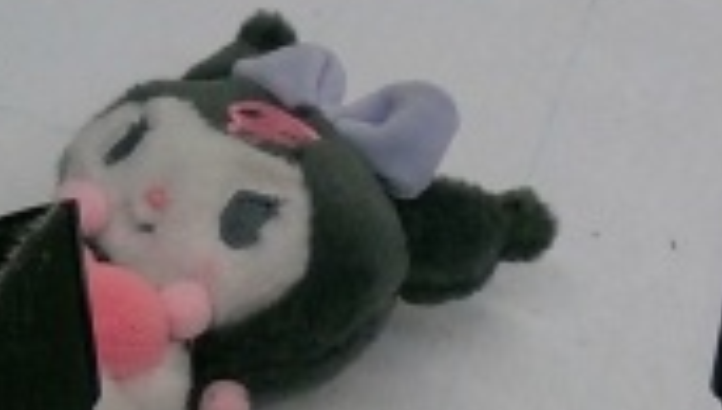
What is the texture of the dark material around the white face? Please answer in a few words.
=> Soft and fuzzy
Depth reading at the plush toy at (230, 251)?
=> 162 mm
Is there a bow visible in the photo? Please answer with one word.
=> Yes
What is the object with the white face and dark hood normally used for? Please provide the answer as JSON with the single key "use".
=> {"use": "playing, cuddling or decoration"}
